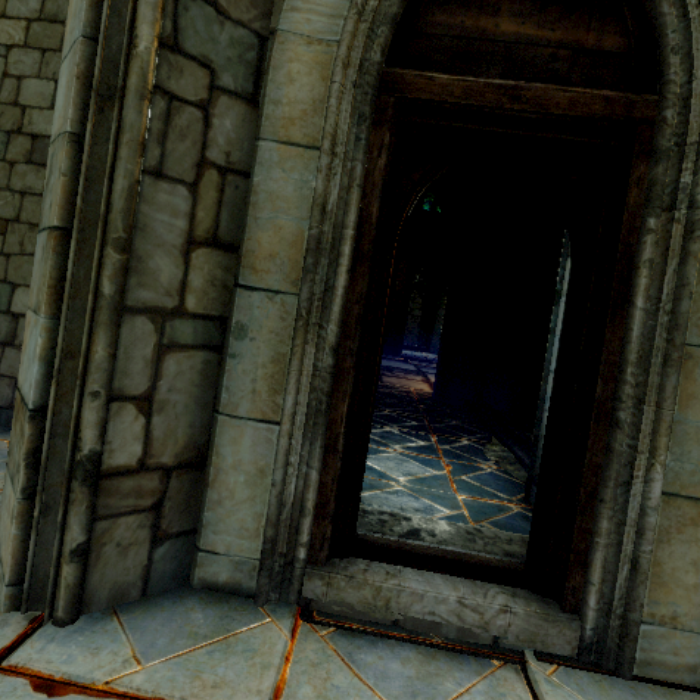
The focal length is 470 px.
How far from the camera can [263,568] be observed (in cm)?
245

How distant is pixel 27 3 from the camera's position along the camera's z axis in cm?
449

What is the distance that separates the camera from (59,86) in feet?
7.30

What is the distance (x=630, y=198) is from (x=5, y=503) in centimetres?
344

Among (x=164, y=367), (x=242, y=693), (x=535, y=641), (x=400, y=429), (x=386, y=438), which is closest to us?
(x=242, y=693)

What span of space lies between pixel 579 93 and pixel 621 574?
7.78 feet

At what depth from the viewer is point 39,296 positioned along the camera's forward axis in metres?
2.13

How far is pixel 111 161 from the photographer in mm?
1982

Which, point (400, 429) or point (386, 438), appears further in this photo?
point (400, 429)

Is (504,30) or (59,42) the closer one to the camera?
(504,30)

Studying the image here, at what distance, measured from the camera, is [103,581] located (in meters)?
2.27

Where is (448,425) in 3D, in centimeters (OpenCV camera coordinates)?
(153, 114, 748)

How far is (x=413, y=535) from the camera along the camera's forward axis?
10.4 ft

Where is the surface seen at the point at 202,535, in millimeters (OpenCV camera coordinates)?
(-770, 953, 2512)

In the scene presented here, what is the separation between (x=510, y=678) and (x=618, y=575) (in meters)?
0.71

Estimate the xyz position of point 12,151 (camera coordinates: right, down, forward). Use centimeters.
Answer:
(-336, -199, 450)

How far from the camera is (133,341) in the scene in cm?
217

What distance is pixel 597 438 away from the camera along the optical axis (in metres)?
2.42

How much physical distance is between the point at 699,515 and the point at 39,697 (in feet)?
9.55

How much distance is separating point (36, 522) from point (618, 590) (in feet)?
8.97

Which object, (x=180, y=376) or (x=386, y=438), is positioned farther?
(x=386, y=438)

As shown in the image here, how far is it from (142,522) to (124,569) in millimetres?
227

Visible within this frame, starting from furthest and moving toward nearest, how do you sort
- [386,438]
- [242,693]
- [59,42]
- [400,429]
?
[400,429], [386,438], [59,42], [242,693]
